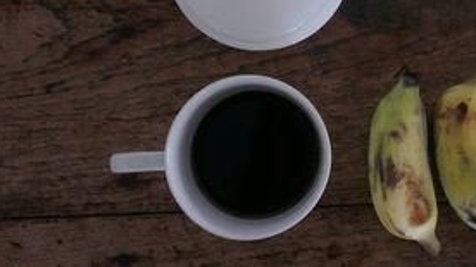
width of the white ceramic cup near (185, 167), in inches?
around 3.0 inches
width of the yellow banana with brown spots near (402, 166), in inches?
around 1.2 inches
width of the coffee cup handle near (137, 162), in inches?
around 0.4 inches
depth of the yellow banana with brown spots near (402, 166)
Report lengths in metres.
around 0.584 metres
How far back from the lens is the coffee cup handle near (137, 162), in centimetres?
around 55.7 centimetres
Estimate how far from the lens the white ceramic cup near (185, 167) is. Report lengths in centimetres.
around 56.8 centimetres
